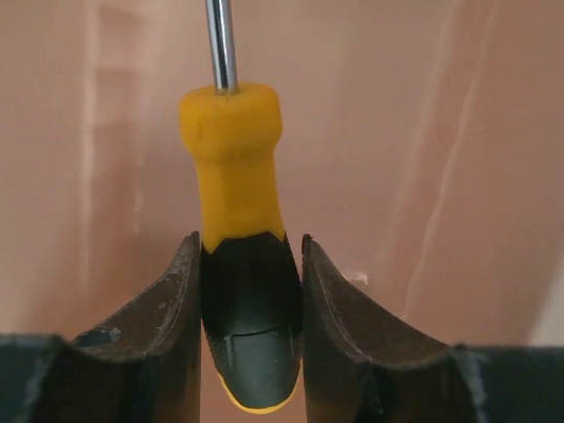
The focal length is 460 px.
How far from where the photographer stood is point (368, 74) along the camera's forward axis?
9.34 inches

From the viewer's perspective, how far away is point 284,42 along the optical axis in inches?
9.33

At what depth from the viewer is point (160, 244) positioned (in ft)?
0.946

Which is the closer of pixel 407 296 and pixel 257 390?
pixel 257 390

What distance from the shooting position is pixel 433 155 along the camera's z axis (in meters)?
0.248

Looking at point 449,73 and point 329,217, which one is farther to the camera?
point 329,217

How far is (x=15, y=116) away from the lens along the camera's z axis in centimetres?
19.1

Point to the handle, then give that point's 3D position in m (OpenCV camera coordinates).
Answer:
(250, 306), at (-0.008, 0.025, 0.120)

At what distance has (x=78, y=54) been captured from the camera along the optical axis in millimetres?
219

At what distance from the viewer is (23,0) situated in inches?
6.99

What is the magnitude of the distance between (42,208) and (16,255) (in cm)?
2.6

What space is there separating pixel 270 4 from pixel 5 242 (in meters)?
0.174

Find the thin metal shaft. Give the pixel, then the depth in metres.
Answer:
[217, 17], 0.111 metres

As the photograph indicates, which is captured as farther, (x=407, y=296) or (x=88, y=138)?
(x=407, y=296)

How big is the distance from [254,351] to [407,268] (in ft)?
0.550

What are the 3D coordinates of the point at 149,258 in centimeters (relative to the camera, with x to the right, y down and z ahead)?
(-8.6, 3.0, 29.3)

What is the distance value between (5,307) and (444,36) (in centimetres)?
25.2

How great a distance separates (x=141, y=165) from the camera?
27.0cm

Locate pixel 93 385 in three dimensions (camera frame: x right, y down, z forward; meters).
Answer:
(-0.019, 0.018, 0.046)
